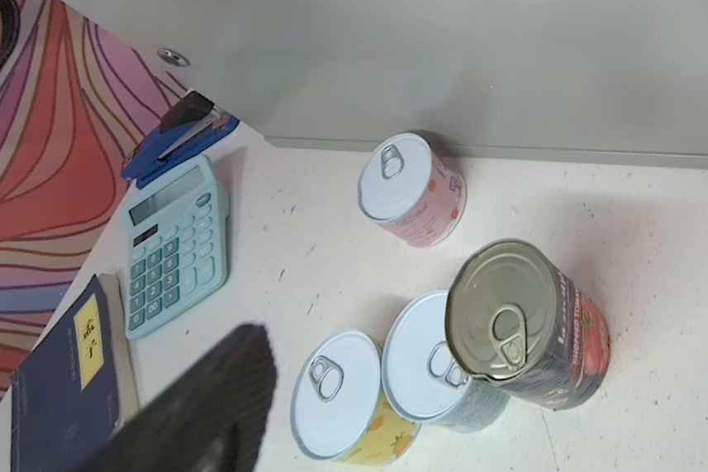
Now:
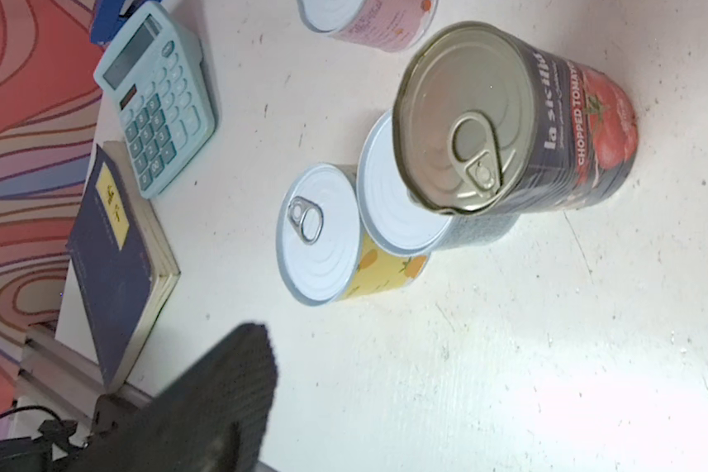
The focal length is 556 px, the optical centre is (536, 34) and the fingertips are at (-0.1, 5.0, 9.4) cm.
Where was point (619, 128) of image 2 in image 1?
[599, 344]
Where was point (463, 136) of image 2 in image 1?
[501, 321]
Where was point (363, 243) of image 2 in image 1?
[378, 405]
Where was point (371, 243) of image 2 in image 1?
[385, 406]
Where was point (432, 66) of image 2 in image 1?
[484, 265]
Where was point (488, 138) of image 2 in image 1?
[520, 326]
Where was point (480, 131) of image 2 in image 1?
[515, 320]
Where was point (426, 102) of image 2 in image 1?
[475, 291]
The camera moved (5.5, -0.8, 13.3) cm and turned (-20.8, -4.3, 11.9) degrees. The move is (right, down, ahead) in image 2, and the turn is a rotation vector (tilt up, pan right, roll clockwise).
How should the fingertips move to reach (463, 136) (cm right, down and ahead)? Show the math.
Match in image 1: (501, 321)
Lens distortion: small
Corrected for the turn = (501, 321) rotated by (20.8, 4.3, -11.9) degrees = (578, 96)
Shift in x = 578 − 463 = 115 px
Pixels from centre = 578 − 536 = 42 px
Depth = (focal length × move right − pixels from centre × move ahead) ÷ shift = (556 × 5.5 − 42 × 13.3) ÷ 115 = (3058 − 558.6) ÷ 115 = 2499.4 ÷ 115 = 21.7 cm
Right of the camera ≈ -2.9 cm
Down from the camera ≈ 3.7 cm
From the fingertips = (right, down, depth) − fingertips = (-2.9, 3.7, 21.7) − (-0.1, 5.0, 9.4) = (-2.8, -1.3, 12.3) cm
Would the fingertips close on that exact spot? no
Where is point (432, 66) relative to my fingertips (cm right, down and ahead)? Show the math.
Match in image 1: (484, 265)
Lens distortion: small
Corrected for the turn = (484, 265) rotated by (20.8, 4.3, -11.9) degrees = (553, 53)
Shift in x = 553 − 432 = 121 px
Pixels from centre = 553 − 536 = 17 px
Depth = (focal length × move right − pixels from centre × move ahead) ÷ shift = (556 × 5.5 − 17 × 13.3) ÷ 121 = (3058 − 226.1) ÷ 121 = 2831.9 ÷ 121 = 23.4 cm
Right of the camera = (x − centre x) × depth ÷ focal length = (432 − 536) × 23.4 ÷ 556 = -4.4 cm
Down from the camera = (y − centre y) × depth ÷ focal length = (66 − 34) × 23.4 ÷ 556 = 1.3 cm
From the fingertips = (right, down, depth) − fingertips = (-4.4, 1.3, 23.4) − (-0.1, 5.0, 9.4) = (-4.3, -3.7, 14.0) cm
Would the fingertips close on that exact spot? no
